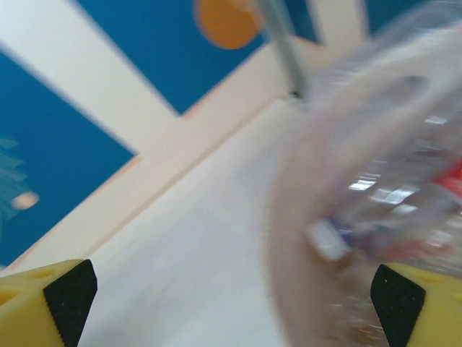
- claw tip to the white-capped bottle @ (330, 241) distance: 14 cm.
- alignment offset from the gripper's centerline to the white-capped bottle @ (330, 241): Right: 7 cm, down: 7 cm.
